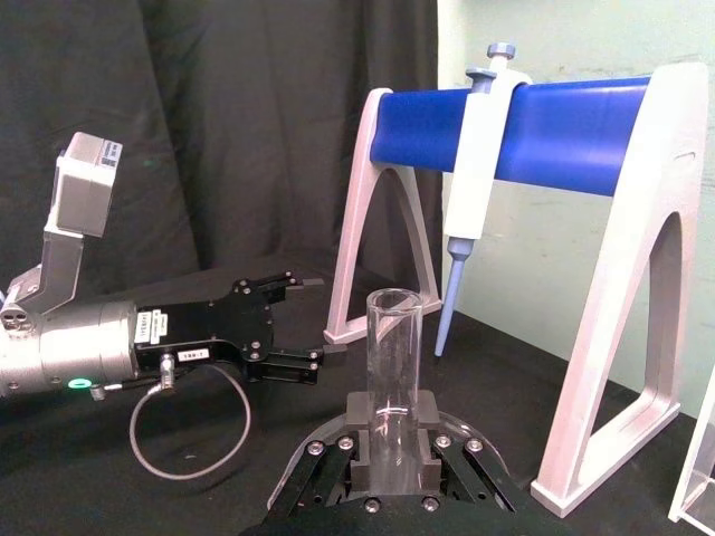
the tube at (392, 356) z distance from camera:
13 cm
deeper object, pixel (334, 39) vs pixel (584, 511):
Pixel (334, 39)
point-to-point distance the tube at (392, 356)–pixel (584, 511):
27 cm
